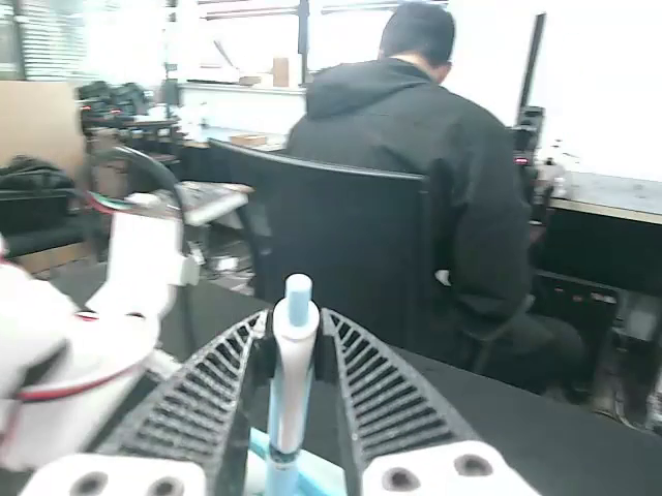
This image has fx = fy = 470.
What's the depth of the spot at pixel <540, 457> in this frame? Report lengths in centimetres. Approximately 38 cm
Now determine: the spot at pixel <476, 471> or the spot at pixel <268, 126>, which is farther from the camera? The spot at pixel <268, 126>
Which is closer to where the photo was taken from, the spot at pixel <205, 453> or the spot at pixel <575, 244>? The spot at pixel <205, 453>
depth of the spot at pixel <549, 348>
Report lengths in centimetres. Approximately 78 cm
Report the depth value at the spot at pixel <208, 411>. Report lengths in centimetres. Approximately 9 cm
